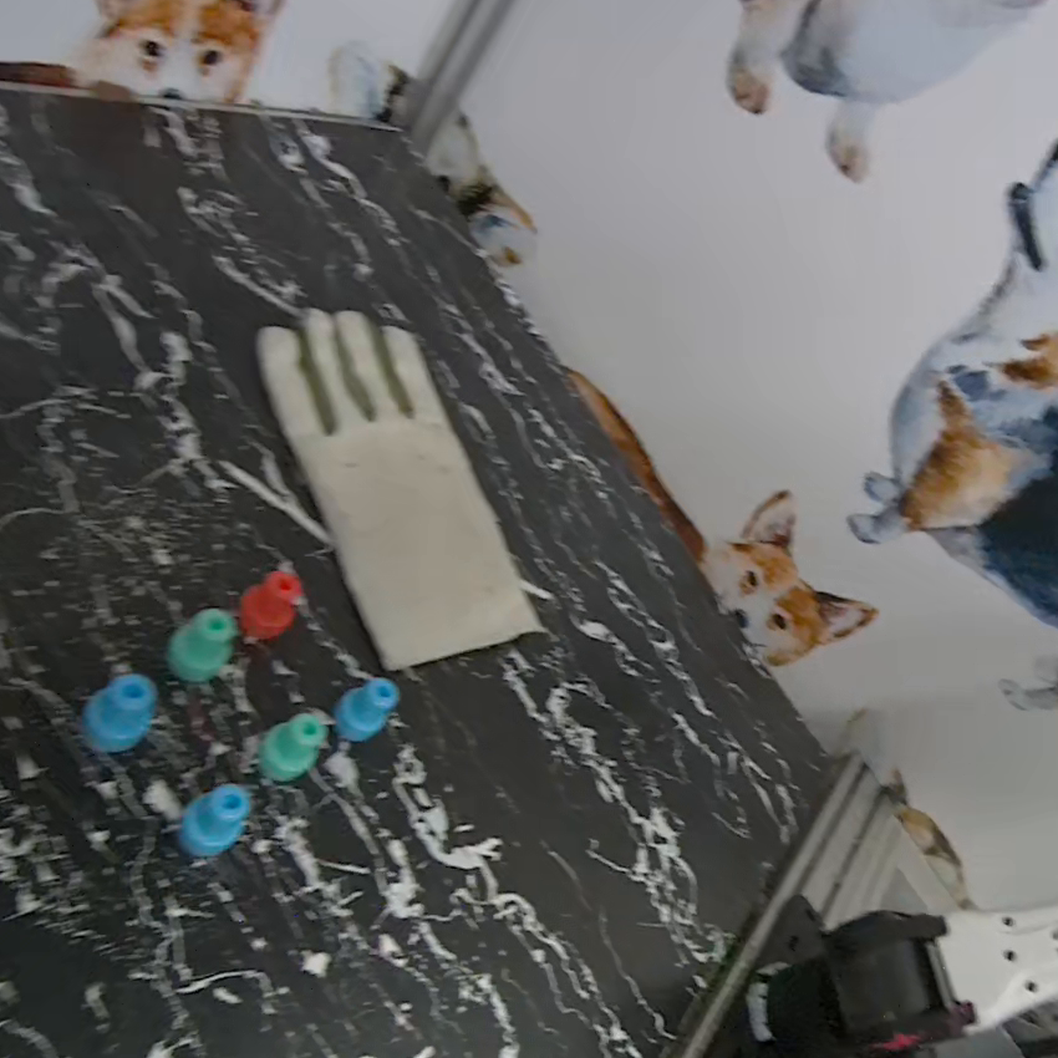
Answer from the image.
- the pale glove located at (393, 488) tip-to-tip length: 25 cm.
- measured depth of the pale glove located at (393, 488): 56 cm.
